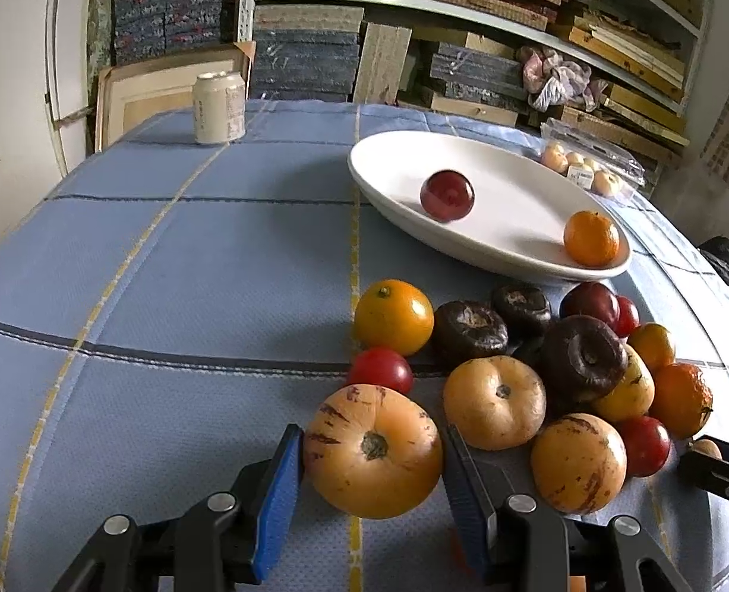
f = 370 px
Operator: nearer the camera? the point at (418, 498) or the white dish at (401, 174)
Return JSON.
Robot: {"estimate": "point at (418, 498)"}
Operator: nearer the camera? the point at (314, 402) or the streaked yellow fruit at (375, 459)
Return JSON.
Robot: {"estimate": "streaked yellow fruit at (375, 459)"}
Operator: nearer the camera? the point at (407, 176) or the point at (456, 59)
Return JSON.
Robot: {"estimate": "point at (407, 176)"}
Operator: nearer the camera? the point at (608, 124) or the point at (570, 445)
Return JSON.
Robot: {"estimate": "point at (570, 445)"}
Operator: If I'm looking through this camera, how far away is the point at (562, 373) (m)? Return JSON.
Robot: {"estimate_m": 0.142}
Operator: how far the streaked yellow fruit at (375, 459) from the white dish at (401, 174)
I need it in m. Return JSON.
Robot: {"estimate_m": 0.288}
